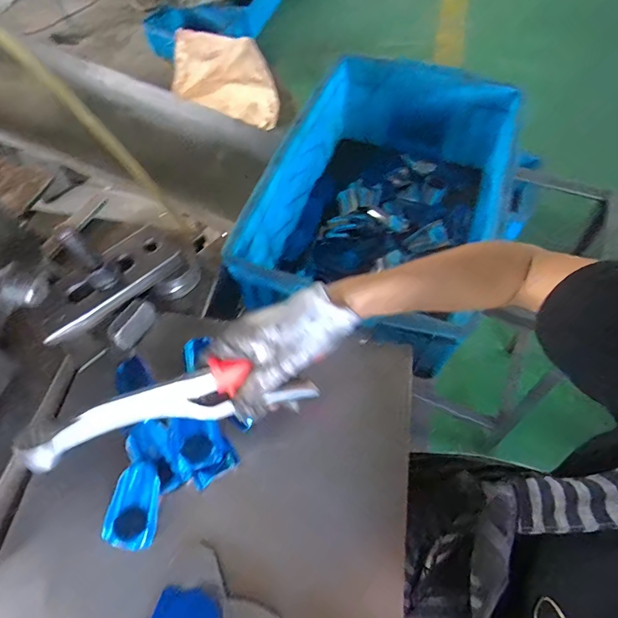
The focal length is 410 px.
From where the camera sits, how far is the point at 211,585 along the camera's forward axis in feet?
1.10

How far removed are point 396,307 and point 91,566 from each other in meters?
0.36

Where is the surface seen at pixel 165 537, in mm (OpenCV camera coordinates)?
(-141, 224, 398)

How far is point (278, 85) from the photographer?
7.498 feet

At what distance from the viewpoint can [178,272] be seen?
455mm

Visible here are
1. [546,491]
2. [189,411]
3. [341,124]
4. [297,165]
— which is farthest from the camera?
[341,124]

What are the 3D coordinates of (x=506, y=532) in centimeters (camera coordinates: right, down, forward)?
(13.3, 15.1, 27.4)

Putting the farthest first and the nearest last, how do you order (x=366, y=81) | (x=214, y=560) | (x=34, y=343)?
(x=366, y=81), (x=34, y=343), (x=214, y=560)

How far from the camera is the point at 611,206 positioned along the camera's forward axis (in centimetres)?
79.3

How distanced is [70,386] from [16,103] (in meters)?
1.57

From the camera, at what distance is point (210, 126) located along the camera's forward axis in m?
1.55

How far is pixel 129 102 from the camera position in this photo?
1.51m

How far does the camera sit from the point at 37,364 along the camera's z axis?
1.339ft

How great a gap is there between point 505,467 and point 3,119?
74.82 inches

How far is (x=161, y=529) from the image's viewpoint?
40.2cm

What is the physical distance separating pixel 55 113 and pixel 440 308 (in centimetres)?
169.0

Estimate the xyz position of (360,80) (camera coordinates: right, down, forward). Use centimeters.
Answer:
(9.4, -41.4, 73.4)

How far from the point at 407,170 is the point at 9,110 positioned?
1.53 metres

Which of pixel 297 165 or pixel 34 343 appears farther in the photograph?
pixel 297 165

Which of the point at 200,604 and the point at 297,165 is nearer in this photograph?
the point at 200,604

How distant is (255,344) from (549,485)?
212 mm

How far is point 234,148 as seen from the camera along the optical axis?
1585mm
